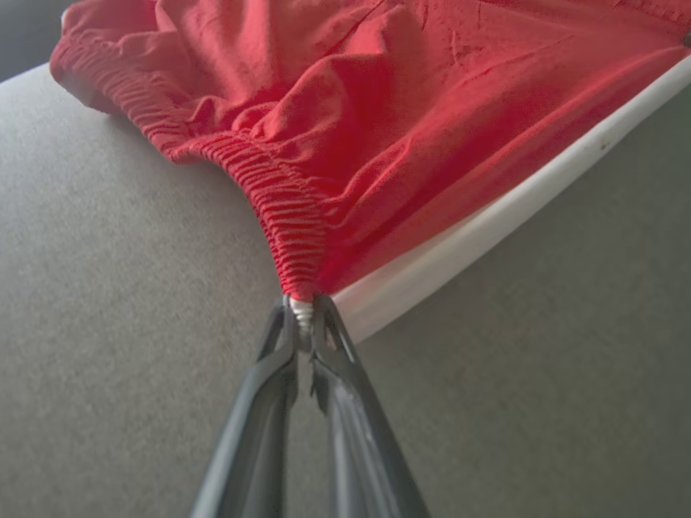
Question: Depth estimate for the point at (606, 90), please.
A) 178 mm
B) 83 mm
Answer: A)

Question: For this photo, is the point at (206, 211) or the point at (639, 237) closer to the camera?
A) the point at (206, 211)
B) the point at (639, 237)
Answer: A)

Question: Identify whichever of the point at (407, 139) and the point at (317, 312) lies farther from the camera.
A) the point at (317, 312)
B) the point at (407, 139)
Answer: B)

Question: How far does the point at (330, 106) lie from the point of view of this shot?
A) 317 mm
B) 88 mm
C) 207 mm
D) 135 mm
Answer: D)

